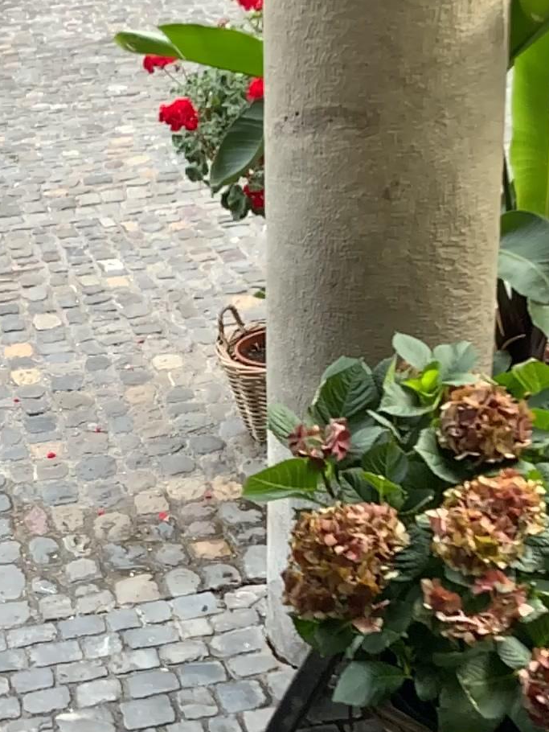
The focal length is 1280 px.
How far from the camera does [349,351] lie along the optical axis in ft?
6.85

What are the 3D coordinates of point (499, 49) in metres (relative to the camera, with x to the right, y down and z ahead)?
(0.34, -0.48, 2.04)

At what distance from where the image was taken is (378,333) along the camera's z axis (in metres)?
2.08

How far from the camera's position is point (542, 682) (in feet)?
5.03

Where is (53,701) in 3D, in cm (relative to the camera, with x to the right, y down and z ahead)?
(-41, 62, 233)

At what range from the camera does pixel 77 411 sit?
350 cm

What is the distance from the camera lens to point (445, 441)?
5.51 ft

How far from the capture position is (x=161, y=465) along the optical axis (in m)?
3.21

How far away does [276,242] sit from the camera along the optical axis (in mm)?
2124

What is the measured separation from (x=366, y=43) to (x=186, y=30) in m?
0.66

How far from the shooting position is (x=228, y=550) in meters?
2.85

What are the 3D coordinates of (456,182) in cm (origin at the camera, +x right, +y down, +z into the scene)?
(28, -28, 205)

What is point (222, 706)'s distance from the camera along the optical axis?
7.58ft
